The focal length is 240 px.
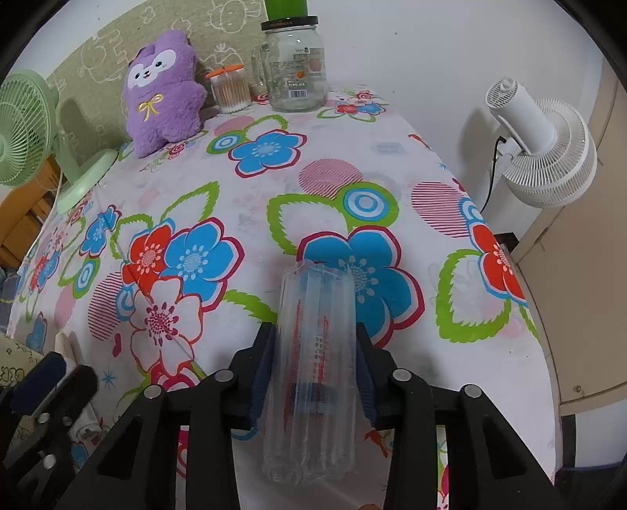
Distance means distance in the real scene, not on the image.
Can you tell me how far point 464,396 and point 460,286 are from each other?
9.1cm

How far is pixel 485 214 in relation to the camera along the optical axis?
0.772 metres

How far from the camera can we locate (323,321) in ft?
0.367

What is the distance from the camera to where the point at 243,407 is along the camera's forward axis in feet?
0.219

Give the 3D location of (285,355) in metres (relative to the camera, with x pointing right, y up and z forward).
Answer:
(-0.012, -0.039, 0.104)

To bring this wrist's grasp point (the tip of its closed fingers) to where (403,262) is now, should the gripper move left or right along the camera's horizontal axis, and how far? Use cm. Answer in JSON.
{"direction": "right", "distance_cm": 5.8}

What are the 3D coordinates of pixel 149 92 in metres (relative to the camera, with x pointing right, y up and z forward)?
(-0.229, 0.249, 0.212)

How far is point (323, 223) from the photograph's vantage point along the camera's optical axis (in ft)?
0.551

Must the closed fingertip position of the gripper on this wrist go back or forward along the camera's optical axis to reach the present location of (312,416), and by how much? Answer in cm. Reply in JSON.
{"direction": "back", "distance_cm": 4.0}

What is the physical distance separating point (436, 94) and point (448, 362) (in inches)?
21.35

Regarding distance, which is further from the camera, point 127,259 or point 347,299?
point 127,259

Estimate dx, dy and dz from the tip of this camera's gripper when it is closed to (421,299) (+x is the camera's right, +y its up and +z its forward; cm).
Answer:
(6.4, 1.8, 0.3)

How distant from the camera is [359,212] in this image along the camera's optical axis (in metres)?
0.171

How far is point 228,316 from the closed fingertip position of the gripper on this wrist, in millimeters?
52

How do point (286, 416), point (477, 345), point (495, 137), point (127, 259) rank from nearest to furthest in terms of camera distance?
1. point (286, 416)
2. point (477, 345)
3. point (127, 259)
4. point (495, 137)

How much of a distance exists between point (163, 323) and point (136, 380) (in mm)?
46

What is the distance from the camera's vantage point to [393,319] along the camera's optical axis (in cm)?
12.8

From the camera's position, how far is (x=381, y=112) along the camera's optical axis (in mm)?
268

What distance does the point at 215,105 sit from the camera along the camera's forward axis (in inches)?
13.62

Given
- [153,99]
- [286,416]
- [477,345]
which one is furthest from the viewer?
[153,99]

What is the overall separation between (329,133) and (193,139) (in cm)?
19.1

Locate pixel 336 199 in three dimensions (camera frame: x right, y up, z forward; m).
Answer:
(0.019, 0.053, 0.180)

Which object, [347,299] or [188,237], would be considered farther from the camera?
[188,237]

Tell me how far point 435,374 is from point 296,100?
1.079ft

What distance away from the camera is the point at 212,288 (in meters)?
0.148

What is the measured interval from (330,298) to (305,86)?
27.7 centimetres

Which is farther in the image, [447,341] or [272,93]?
[272,93]
